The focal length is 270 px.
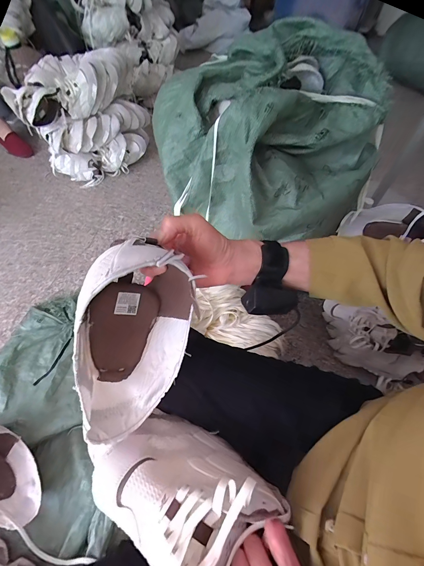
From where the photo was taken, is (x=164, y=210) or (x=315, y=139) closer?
(x=315, y=139)

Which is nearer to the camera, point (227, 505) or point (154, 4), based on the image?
point (227, 505)

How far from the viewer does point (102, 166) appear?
3.884ft

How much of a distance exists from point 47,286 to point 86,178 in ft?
1.687

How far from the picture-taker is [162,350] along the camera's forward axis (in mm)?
331

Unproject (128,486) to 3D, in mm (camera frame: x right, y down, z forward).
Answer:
(-82, 198, 267)

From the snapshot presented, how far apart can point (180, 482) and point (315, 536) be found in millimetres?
141

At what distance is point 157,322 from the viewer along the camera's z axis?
1.081ft

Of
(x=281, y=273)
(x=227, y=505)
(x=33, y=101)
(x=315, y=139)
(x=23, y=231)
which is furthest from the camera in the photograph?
(x=23, y=231)

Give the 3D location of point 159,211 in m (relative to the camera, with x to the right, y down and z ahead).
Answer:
(-0.222, -0.300, 1.151)

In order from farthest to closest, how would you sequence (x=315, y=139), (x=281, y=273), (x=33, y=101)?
(x=33, y=101) > (x=315, y=139) > (x=281, y=273)

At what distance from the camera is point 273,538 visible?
0.881ft

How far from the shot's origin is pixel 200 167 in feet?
1.861

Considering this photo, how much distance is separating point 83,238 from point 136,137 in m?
0.492

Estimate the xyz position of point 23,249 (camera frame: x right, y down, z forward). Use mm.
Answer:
(-711, -125, 1031)

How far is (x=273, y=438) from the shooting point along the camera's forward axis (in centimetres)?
35.2

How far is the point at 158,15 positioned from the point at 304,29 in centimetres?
107.2

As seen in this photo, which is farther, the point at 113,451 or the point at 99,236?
the point at 99,236

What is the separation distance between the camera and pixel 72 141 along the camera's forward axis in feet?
3.507

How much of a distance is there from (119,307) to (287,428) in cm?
26.3

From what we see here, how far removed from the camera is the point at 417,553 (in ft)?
0.629

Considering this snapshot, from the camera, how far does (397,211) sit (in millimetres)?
684

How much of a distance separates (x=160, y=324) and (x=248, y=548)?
9.60 inches
